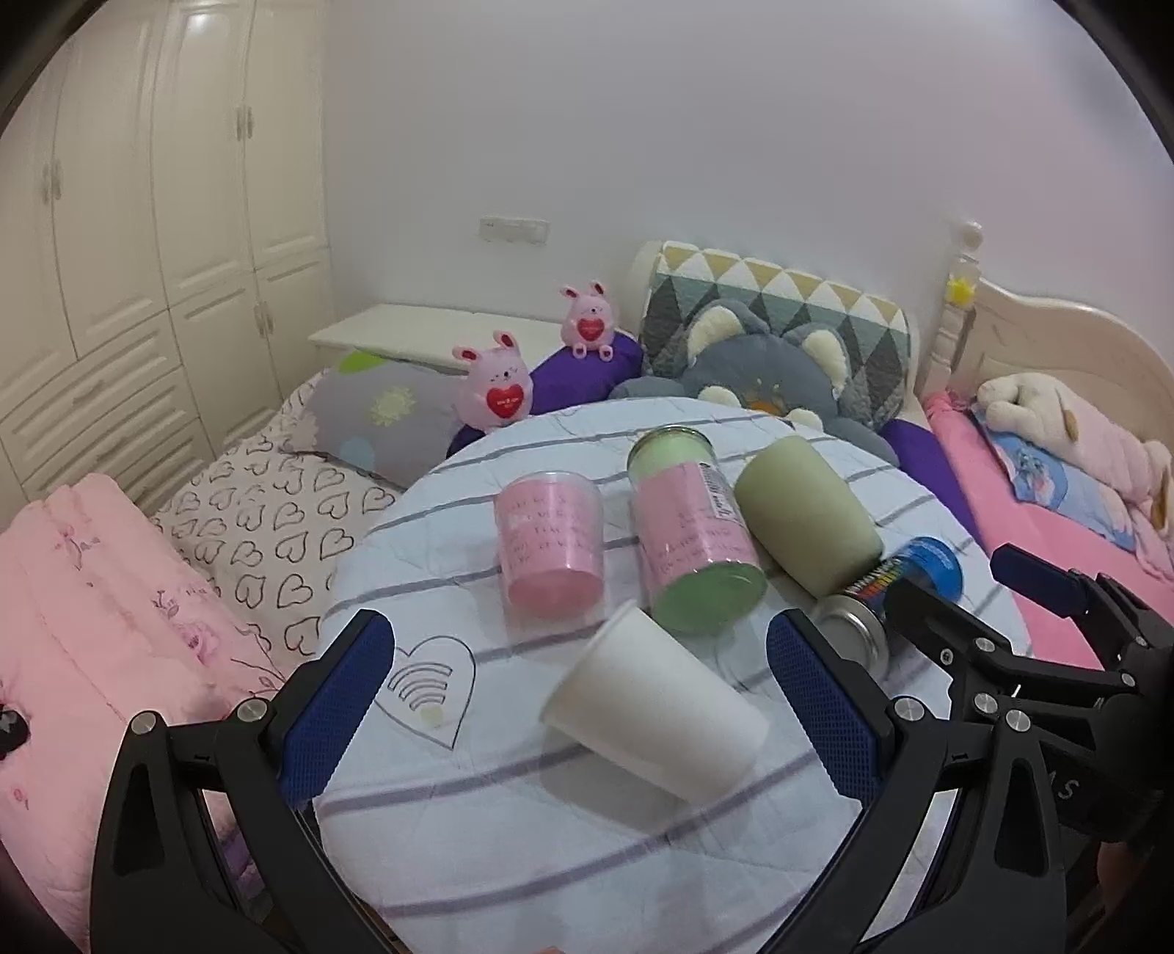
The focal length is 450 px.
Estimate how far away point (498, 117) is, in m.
1.023
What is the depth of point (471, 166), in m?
1.155
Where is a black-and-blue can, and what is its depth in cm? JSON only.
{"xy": [935, 564], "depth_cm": 21.5}
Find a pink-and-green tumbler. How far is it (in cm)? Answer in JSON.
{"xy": [693, 542], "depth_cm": 23.3}
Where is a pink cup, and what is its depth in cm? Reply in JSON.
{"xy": [548, 553], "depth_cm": 23.3}
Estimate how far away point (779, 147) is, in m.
0.808
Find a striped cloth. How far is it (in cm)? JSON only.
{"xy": [513, 864], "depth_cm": 14.4}
